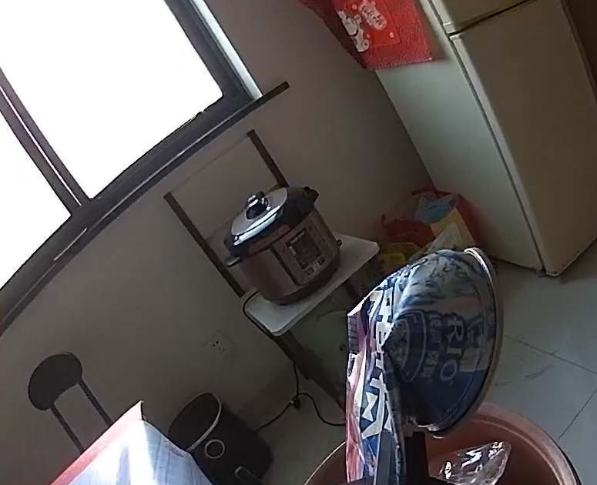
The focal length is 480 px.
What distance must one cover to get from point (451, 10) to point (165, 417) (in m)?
1.57

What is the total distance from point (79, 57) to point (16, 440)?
1.31m

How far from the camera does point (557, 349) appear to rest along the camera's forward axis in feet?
3.85

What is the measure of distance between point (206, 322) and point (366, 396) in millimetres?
1552

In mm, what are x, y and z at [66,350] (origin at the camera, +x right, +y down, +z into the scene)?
(-782, 316, 1412)

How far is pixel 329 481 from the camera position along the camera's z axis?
39.7 centimetres

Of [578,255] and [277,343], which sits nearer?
[578,255]

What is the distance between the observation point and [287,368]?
174.8 centimetres

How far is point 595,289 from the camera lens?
1.26 metres

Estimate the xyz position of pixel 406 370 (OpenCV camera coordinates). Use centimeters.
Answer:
(2.6, 3.1, 11.1)

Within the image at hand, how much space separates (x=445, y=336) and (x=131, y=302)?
151.4 centimetres

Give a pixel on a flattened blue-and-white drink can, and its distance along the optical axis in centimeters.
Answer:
[440,342], 11.0 centimeters

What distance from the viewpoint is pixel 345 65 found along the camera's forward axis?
1645 millimetres

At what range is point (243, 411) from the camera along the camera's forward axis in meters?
1.70

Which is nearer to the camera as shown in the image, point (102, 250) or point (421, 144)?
point (102, 250)

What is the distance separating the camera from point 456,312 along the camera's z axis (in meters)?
0.11

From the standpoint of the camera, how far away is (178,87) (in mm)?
1635

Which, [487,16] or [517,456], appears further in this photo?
[487,16]
